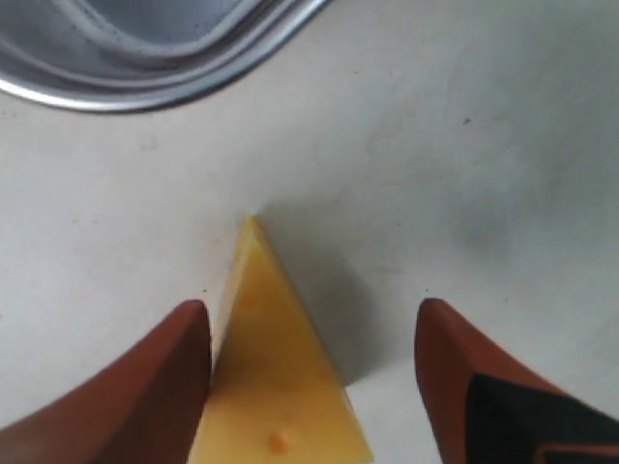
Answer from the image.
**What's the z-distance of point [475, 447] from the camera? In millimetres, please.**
Roughly 84 millimetres.

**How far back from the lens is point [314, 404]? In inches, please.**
5 inches.

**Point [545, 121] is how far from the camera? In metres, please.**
About 0.15 metres.

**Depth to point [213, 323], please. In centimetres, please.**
Approximately 15 centimetres.

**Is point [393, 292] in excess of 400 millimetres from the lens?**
nope

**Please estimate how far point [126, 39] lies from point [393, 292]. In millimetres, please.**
They're about 110 millimetres apart.

